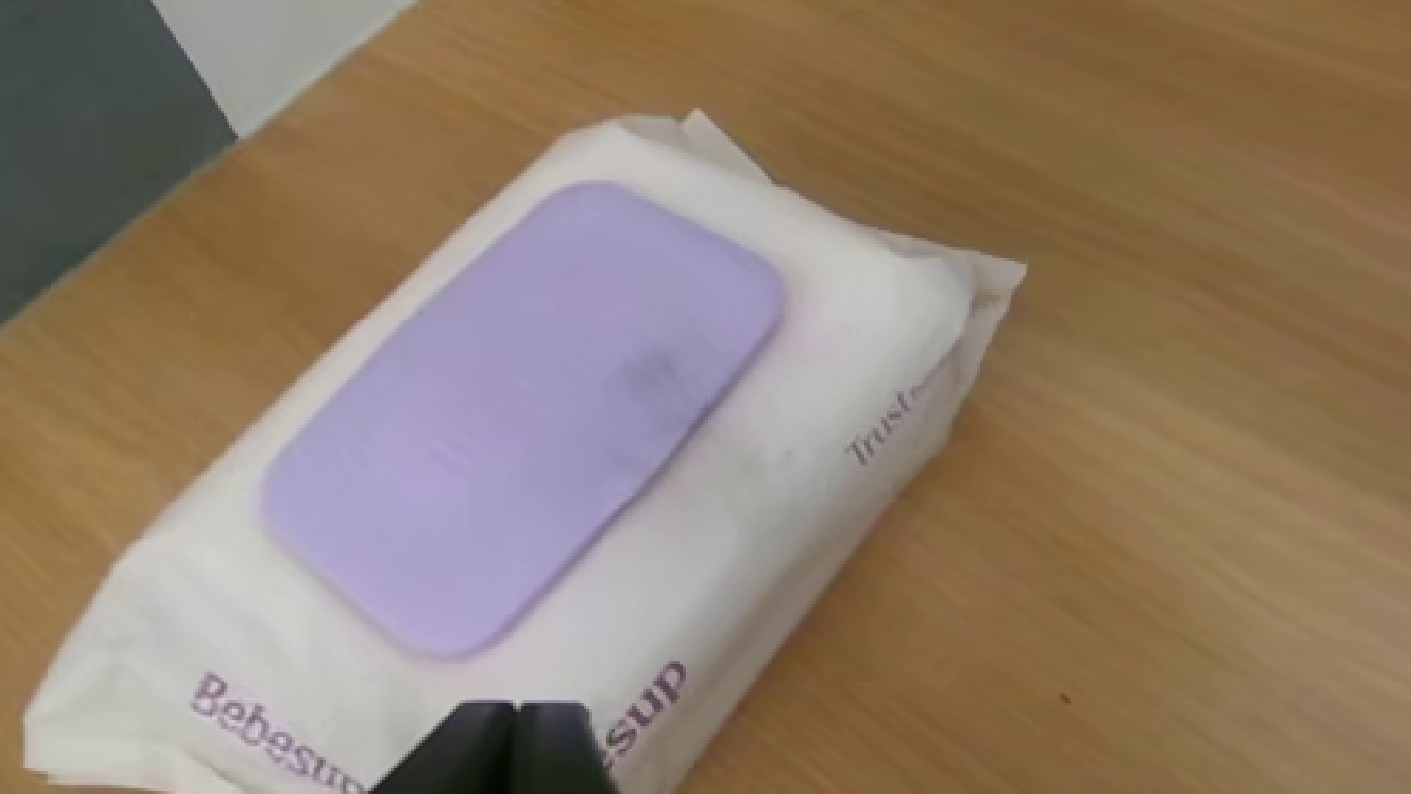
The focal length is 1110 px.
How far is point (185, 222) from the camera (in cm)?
36.8
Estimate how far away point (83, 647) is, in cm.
23.6
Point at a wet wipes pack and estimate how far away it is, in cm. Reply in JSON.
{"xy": [590, 463], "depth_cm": 21.3}
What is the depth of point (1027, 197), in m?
0.330
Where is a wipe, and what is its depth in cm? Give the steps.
Position in the image: (216, 681)
Opposite edges: (321, 359), (747, 689)
Span in the image = sqrt((747 - 321)^2 + (689 - 359)^2) = 539 px
True span: about 11.9 cm
Distance from the camera = focal length * true span / span in the image = 1110 * 11.9 / 539 = 24.5 cm
